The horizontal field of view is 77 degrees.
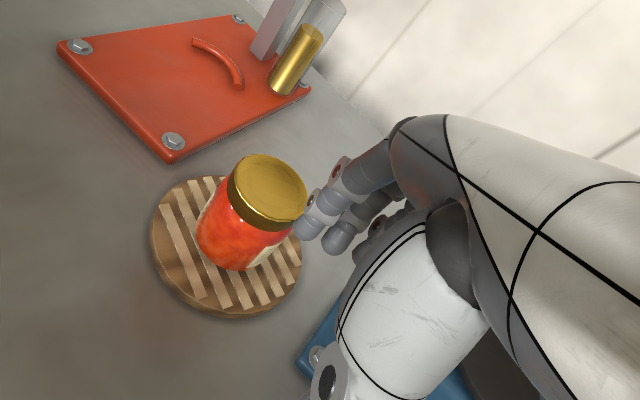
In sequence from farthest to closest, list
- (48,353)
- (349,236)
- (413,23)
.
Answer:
(413,23) → (48,353) → (349,236)

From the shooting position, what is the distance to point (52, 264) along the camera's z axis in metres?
0.270

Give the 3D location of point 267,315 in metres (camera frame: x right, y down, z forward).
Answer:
(-0.044, 0.097, 0.336)

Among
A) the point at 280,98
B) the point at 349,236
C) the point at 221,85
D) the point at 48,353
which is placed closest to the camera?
the point at 349,236

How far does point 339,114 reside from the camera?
1.901ft

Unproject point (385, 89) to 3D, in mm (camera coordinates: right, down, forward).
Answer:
(100, -169, 614)

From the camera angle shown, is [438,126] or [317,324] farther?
[317,324]

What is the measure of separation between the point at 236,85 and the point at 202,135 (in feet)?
0.298

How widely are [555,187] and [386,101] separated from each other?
1.895 ft

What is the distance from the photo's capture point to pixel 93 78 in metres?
0.357

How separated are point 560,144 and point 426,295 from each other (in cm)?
55.0

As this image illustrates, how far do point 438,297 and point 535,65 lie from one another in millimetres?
528

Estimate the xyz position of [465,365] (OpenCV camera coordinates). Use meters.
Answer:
(0.115, 0.131, 0.316)

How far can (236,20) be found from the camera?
53.7cm

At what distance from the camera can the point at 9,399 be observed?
221mm

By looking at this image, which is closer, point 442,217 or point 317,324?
point 442,217

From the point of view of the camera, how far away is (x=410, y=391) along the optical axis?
0.092 meters

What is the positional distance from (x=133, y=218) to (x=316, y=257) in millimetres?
173

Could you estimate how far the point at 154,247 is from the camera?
0.997 feet

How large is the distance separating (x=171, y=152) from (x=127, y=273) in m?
0.115

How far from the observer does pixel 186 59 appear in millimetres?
438

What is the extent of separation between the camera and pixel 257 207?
0.273 m

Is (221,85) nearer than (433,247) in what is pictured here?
No
